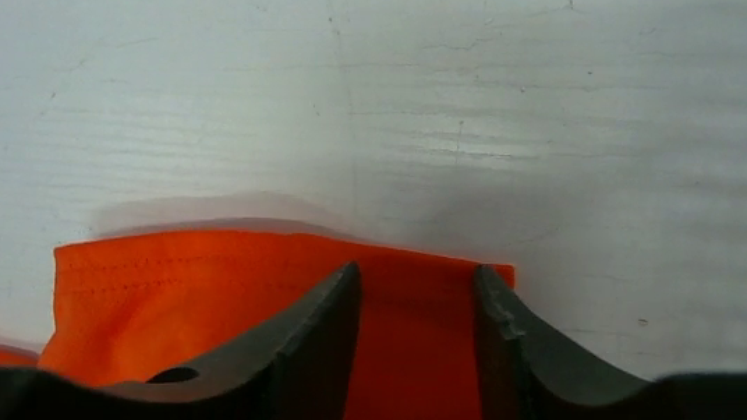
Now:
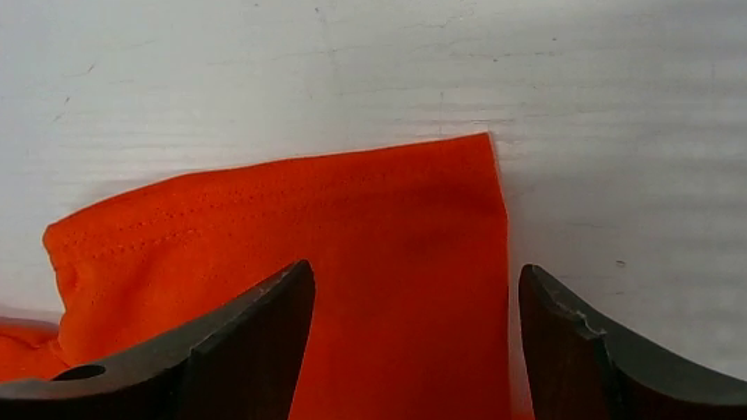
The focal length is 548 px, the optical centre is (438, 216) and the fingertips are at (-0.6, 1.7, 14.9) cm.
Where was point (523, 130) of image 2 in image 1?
[547, 169]
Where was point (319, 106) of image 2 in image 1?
[326, 125]
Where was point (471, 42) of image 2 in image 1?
[498, 69]
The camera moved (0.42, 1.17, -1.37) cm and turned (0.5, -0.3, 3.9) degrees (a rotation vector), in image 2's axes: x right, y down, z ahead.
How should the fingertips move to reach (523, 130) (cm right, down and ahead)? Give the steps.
Match in image 1: (547, 169)
Lens distortion: small
Without the rotation = (547, 169) rotated by (-0.5, 0.3, -3.9) degrees = (547, 166)
Parallax in y = 166 - 130 = 36 px
Pixels from centre = 166 - 216 = -50 px
Depth = (focal length * move down - pixels from centre * move ahead) / parallax = (548 * 1.17 - (-50) * (-1.37)) / 36 = (641.16 - 68.5) / 36 = 572.66 / 36 = 15.9 cm
Right of the camera = (x - centre x) * depth / focal length = (523 - 438) * 15.9 / 548 = 2.5 cm
Down from the camera = (y - centre y) * depth / focal length = (130 - 216) * 15.9 / 548 = -2.5 cm
From the fingertips = (right, down, depth) - fingertips = (2.5, -2.5, 15.9) - (-0.6, 1.7, 14.9) = (3.1, -4.2, 1.0) cm
Would the fingertips close on that exact spot? no
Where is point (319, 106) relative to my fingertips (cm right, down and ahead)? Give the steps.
Match in image 1: (326, 125)
Lens distortion: small
Without the rotation = (326, 125) rotated by (-0.5, 0.3, -3.9) degrees = (323, 138)
Parallax in y = 138 - 106 = 32 px
Pixels from centre = 138 - 216 = -78 px
Depth = (focal length * move down - pixels from centre * move ahead) / parallax = (548 * 1.17 - (-78) * (-1.37)) / 32 = (641.16 - 106.86) / 32 = 534.3 / 32 = 16.7 cm
Right of the camera = (x - centre x) * depth / focal length = (319 - 438) * 16.7 / 548 = -3.6 cm
Down from the camera = (y - centre y) * depth / focal length = (106 - 216) * 16.7 / 548 = -3.4 cm
From the fingertips = (right, down, depth) - fingertips = (-3.6, -3.4, 16.7) - (-0.6, 1.7, 14.9) = (-3.0, -5.1, 1.8) cm
Would the fingertips close on that exact spot? no
